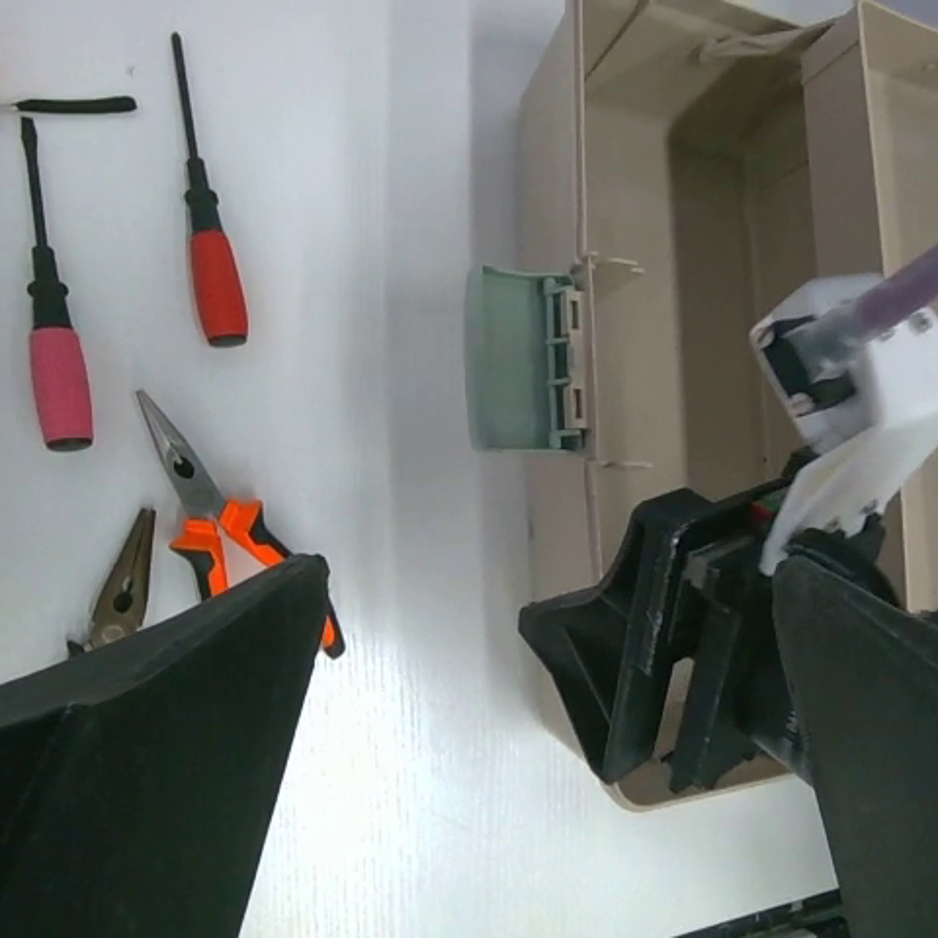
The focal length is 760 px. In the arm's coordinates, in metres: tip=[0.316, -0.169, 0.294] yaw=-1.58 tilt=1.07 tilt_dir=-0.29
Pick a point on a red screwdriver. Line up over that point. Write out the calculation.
Red screwdriver: at (215, 274)
Spot straight below the gripper: (314, 574)
Error right in the image: about -0.055 m
Error up in the image: about 0.147 m
Image right, in the arm's axes = (cos(yaw), sin(yaw)) = (cos(-1.58), sin(-1.58)) = (-0.009, -1.000)
Image up, in the arm's axes = (-sin(yaw), cos(yaw)) = (1.000, -0.009)
Move = error right * image right + error up * image up = -0.055 * (-0.009, -1.000) + 0.147 * (1.000, -0.009) = (0.147, 0.054) m
New position = tip + move = (0.316, -0.169) + (0.147, 0.054) = (0.463, -0.115) m
Length of the move = sqrt(0.147^2 + 0.054^2) = 0.157 m
Lined up already (within 0.02 m)? 0.157 >= 0.02, so no
